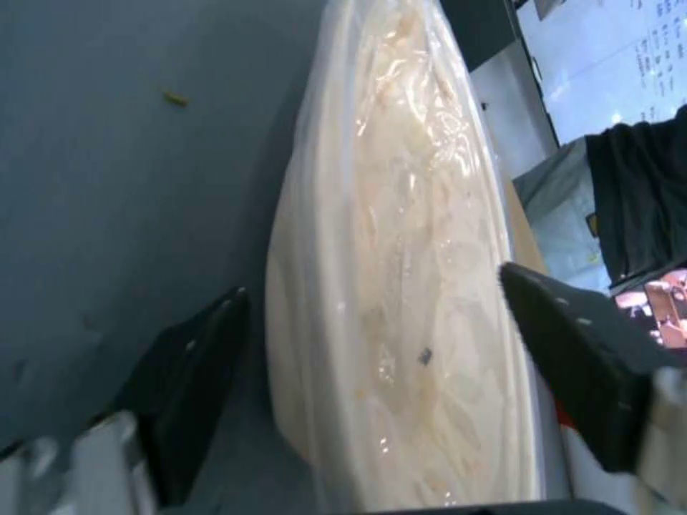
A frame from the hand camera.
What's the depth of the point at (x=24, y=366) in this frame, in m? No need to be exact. Roughly 0.07 metres
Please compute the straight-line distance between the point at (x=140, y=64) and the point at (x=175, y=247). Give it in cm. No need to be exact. Roughly 5 centimetres
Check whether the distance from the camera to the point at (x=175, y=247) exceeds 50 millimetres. Yes
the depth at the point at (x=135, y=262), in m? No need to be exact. Roughly 0.10 metres
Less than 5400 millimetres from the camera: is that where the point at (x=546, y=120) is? Yes
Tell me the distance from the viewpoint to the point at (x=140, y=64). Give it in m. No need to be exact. Roughly 0.11 metres
